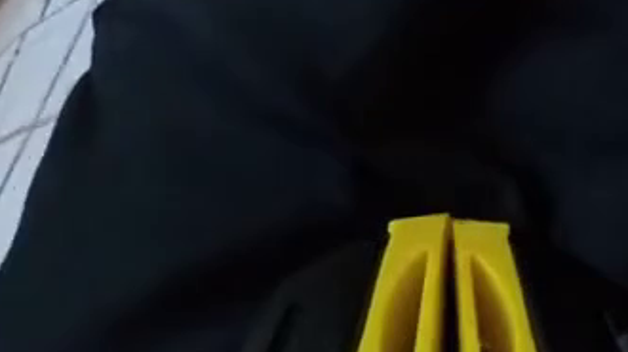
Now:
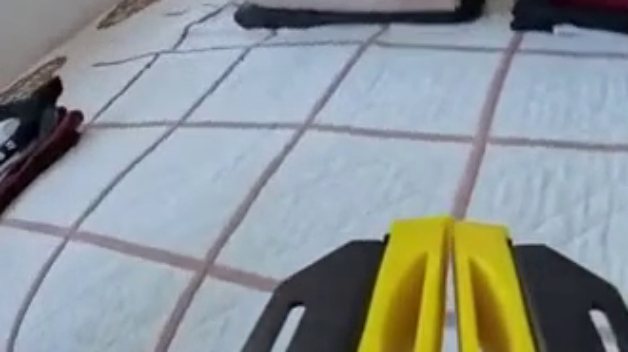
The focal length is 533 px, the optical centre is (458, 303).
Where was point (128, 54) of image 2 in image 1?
[3, 44]
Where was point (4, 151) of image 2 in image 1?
out of view
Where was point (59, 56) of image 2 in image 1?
out of view
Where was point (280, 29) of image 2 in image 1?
out of view
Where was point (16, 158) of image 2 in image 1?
out of view
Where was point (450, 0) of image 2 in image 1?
out of view
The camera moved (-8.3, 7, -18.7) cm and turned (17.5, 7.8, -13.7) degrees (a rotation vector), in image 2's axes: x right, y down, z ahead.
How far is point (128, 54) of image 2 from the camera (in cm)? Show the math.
In image 1: (3, 44)
Lens distortion: too large to triangulate
Estimated depth ≈ 78.5 cm
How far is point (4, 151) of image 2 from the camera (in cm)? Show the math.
In image 1: out of view, so can't triangulate
Estimated depth ≈ 51.6 cm
